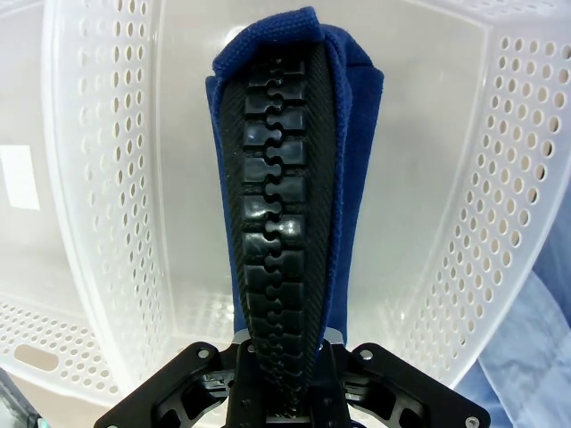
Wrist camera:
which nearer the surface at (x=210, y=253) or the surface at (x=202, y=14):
The surface at (x=202, y=14).
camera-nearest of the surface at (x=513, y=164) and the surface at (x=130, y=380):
The surface at (x=513, y=164).
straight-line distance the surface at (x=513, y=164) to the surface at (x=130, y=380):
0.250 m.
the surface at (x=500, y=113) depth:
0.139 m.
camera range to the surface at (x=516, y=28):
0.116 m.
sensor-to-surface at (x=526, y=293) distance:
0.234 m.
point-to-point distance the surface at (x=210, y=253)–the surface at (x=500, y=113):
0.193 m.
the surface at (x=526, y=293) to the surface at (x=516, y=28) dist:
0.230 m.
